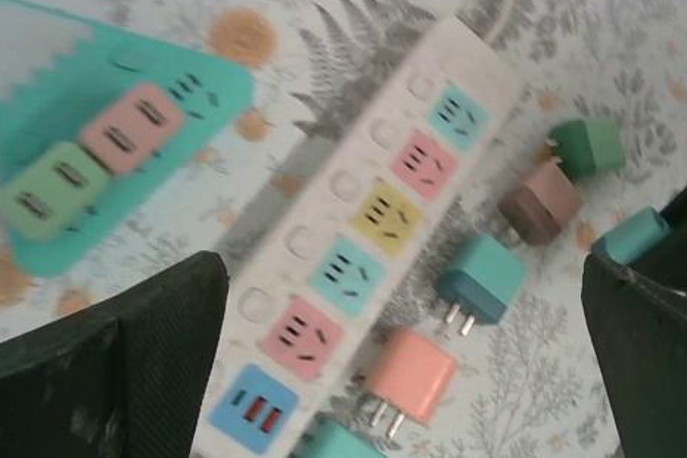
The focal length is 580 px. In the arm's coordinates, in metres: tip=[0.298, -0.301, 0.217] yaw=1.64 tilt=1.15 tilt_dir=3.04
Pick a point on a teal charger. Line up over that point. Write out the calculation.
Teal charger: pixel (482, 279)
Going straight down, the gripper lands at: (288, 304)
Offset right in the picture ≈ 0.121 m
Offset up in the picture ≈ 0.018 m
Picture right, in the arm's axes = (cos(yaw), sin(yaw)) = (cos(1.64), sin(1.64)) = (-0.069, 0.998)
Picture up, in the arm's axes = (-sin(yaw), cos(yaw)) = (-0.998, -0.069)
Move = offset right · picture right + offset up · picture up = 0.121 · (-0.069, 0.998) + 0.018 · (-0.998, -0.069) = (-0.026, 0.120) m
Goal = tip + move = (0.298, -0.301) + (-0.026, 0.120) = (0.272, -0.181) m
Distance to move = √((-0.026)² + 0.120²) = 0.123 m
Lined up already (within 0.02 m)? 0.123 ≥ 0.02, so no
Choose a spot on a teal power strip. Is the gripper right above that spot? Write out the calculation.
Teal power strip: pixel (53, 67)
Going straight down, the gripper lands at: (288, 304)
Offset right in the picture ≈ -0.123 m
Offset up in the picture ≈ 0.109 m
Picture right, in the arm's axes = (cos(yaw), sin(yaw)) = (cos(1.64), sin(1.64)) = (-0.069, 0.998)
Picture up, in the arm's axes = (-sin(yaw), cos(yaw)) = (-0.998, -0.069)
Move = offset right · picture right + offset up · picture up = -0.123 · (-0.069, 0.998) + 0.109 · (-0.998, -0.069) = (-0.100, -0.130) m
Goal = tip + move = (0.298, -0.301) + (-0.100, -0.130) = (0.198, -0.431) m
Distance to move = √((-0.100)² + (-0.130)²) = 0.164 m
Lined up (within 0.02 m)? 0.164 ≥ 0.02, so no
